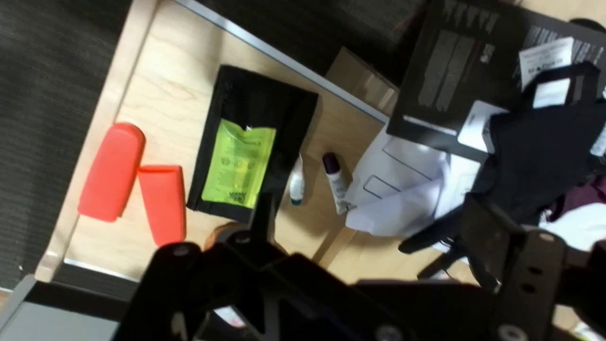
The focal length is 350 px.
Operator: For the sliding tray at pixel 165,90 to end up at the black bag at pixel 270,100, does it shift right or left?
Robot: Right
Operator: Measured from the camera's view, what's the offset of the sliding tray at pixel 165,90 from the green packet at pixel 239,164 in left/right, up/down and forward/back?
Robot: 69mm left, 74mm up, 24mm back
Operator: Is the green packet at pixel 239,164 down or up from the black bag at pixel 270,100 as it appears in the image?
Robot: Down
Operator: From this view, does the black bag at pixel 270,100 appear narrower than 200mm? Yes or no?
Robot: Yes
